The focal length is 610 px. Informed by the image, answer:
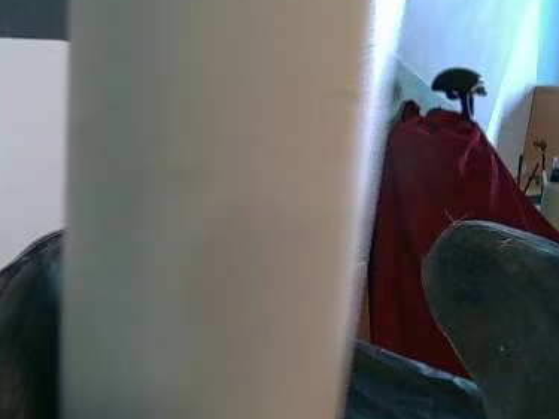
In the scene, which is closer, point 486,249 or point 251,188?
point 251,188

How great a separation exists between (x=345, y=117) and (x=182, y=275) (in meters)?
0.023

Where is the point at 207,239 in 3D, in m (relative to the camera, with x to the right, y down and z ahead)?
(-0.007, 0.003, 0.061)

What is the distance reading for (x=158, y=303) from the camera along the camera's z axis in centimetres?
6.3

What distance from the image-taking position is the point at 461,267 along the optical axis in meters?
0.095

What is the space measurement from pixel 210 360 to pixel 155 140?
23mm

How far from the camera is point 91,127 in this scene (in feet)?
0.208

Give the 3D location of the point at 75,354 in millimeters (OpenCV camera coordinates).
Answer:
(-23, 16, 67)

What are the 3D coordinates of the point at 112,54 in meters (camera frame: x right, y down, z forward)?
(-0.017, -0.016, 0.061)

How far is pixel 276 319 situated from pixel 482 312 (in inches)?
1.50

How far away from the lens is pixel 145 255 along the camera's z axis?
0.062m

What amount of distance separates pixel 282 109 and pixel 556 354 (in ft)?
0.141

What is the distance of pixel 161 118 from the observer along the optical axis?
60 millimetres

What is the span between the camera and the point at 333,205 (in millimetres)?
64

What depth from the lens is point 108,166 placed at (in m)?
0.063

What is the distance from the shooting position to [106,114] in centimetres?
6.2

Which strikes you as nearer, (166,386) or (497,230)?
(166,386)

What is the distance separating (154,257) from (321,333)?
0.020 meters

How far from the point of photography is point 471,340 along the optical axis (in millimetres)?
90

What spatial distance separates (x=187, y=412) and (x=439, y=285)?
0.052 meters

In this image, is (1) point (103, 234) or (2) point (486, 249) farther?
(2) point (486, 249)
